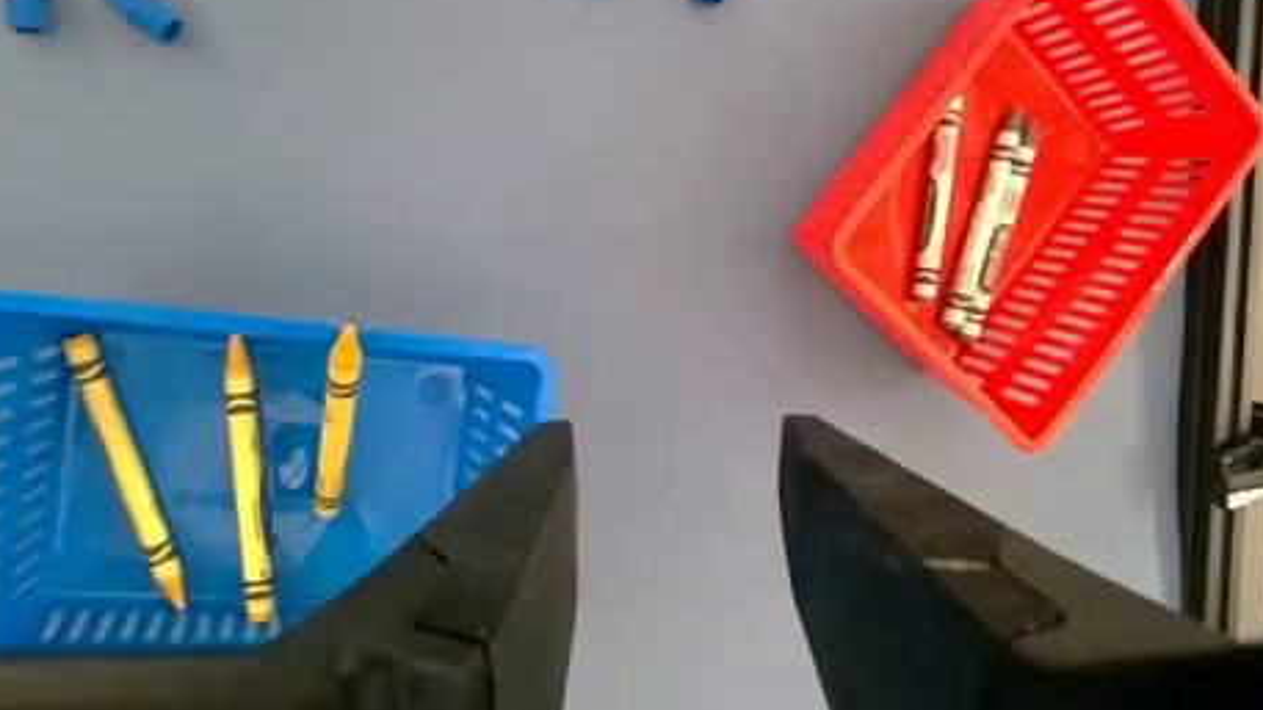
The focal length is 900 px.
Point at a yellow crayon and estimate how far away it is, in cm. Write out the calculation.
Pixel: (84, 360)
Opposite edges: (77, 338), (181, 609)
Span in the image = sqrt((181 - 77)^2 + (609 - 338)^2) = 290 px
True span: about 8.9 cm
Distance = focal length * true span / span in the image = 900 * 8.9 / 290 = 27.6 cm
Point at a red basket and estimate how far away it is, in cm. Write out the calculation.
Pixel: (1079, 45)
Opposite edges: (907, 353), (1185, 6)
Span in the image = sqrt((1185 - 907)^2 + (353 - 6)^2) = 445 px
True span: about 15.3 cm
Distance = focal length * true span / span in the image = 900 * 15.3 / 445 = 30.9 cm
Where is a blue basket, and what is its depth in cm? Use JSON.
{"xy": [34, 581], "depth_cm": 26.4}
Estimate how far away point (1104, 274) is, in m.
0.33
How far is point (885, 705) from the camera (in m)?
0.08
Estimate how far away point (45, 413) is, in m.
0.26
